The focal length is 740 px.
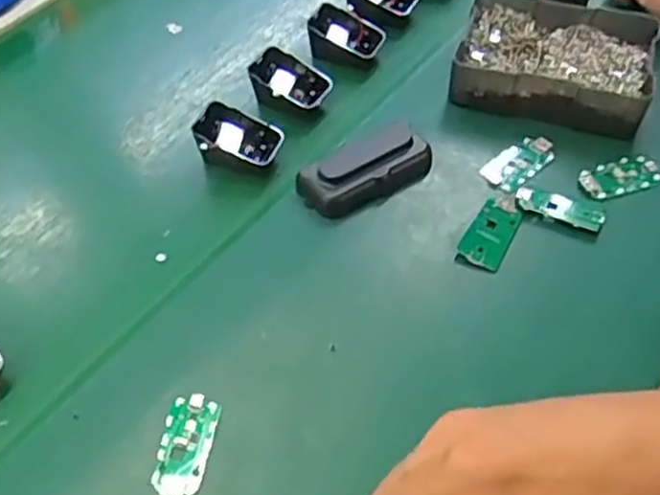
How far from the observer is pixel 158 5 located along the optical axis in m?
0.791

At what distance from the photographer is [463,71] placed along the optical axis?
61.9 cm

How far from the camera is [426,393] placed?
493 mm

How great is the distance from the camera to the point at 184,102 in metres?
0.682

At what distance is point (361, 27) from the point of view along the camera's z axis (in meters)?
0.700

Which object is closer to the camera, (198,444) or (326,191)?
(198,444)

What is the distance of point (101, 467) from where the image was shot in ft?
1.474

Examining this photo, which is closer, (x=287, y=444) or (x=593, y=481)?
(x=593, y=481)

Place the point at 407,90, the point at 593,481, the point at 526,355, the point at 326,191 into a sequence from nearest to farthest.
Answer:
the point at 593,481
the point at 526,355
the point at 326,191
the point at 407,90

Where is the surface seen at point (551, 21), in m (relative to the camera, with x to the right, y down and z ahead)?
(0.203, -0.208, 0.680)

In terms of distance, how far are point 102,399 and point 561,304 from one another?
1.049ft

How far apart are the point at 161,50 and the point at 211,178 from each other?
0.728ft

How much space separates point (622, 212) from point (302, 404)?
0.941 ft

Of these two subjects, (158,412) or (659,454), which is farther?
(158,412)

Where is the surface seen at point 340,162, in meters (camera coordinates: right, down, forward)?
(0.008, -0.067, 0.576)

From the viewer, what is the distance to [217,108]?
0.619 meters

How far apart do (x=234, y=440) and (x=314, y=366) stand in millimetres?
74

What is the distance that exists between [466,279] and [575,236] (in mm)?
91

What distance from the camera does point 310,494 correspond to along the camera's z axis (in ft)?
1.447

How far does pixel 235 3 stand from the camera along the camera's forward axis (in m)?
0.784

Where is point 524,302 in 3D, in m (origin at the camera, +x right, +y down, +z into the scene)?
(0.137, 0.038, 0.528)

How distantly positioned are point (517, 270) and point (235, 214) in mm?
220

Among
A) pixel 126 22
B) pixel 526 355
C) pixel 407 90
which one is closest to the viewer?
pixel 526 355
